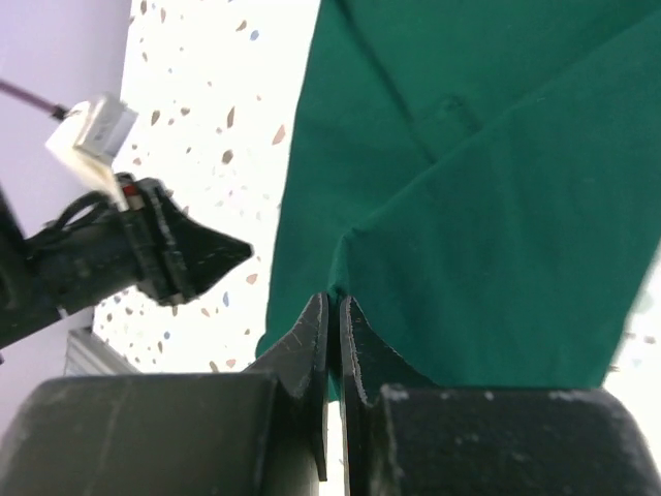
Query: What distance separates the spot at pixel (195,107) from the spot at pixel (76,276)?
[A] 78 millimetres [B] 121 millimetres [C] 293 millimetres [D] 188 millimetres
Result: C
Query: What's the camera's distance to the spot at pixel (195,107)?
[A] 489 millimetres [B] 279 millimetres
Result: A
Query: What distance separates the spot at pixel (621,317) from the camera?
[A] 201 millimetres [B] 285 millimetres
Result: B
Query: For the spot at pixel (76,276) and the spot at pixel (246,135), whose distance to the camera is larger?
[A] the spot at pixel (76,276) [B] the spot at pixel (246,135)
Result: B
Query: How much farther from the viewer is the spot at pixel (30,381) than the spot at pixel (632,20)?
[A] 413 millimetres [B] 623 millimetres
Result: A
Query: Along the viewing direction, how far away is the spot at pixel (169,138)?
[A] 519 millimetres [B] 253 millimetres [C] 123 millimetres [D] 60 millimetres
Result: A
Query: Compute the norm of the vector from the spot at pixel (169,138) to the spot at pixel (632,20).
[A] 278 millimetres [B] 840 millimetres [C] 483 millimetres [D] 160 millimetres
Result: C
